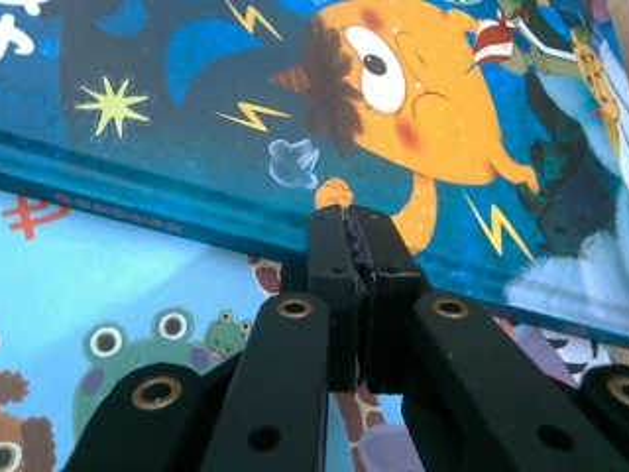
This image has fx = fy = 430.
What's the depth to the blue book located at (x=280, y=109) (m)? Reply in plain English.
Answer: The camera is separated from the blue book located at (x=280, y=109) by 0.122 metres.
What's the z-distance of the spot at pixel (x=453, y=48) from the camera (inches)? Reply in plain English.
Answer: The spot at pixel (x=453, y=48) sits 6.3 inches from the camera.
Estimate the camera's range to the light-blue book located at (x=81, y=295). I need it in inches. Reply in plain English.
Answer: The distance between the lens and the light-blue book located at (x=81, y=295) is 3.7 inches.
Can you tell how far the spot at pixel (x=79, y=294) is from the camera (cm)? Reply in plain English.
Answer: The estimated depth of the spot at pixel (x=79, y=294) from the camera is 9.3 centimetres.
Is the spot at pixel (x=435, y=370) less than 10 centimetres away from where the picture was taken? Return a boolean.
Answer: true
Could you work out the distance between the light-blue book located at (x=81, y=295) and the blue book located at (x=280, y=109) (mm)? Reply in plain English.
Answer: The distance of the light-blue book located at (x=81, y=295) from the blue book located at (x=280, y=109) is about 71 millimetres.
